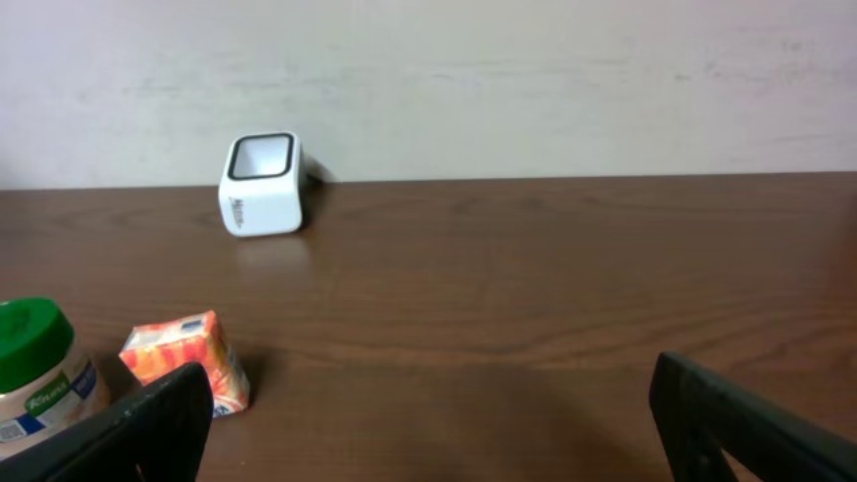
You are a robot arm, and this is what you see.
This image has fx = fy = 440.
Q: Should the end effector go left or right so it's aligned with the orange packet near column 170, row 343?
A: Left.
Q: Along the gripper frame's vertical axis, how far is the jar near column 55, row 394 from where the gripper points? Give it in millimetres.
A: 123 millimetres down.
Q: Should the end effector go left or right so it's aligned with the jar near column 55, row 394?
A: Left.
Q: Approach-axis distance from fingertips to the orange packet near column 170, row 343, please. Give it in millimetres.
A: Approx. 133 millimetres.
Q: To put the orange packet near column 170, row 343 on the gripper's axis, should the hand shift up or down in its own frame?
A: Down.
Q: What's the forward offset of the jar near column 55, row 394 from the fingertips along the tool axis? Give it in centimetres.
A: Approx. 12.5 centimetres.
